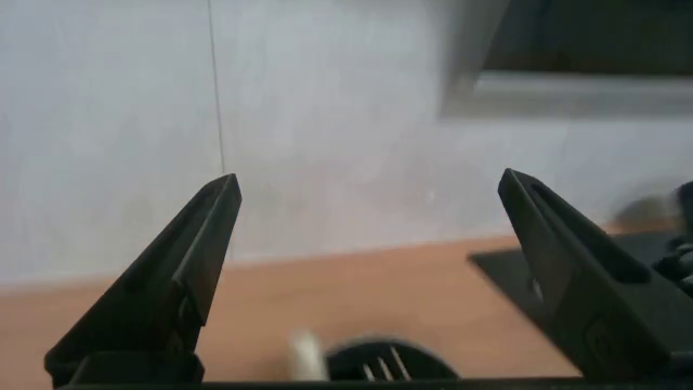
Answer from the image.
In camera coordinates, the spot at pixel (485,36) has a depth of 69.4 centimetres.
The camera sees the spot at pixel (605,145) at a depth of 96.9 centimetres.
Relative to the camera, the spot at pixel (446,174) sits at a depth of 83.0 centimetres.
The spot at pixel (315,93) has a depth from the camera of 65.7 centimetres.
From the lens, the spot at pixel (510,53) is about 53.7 centimetres away.
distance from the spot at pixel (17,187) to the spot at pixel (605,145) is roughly 132.4 centimetres
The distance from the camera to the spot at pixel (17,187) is 57.2 centimetres.
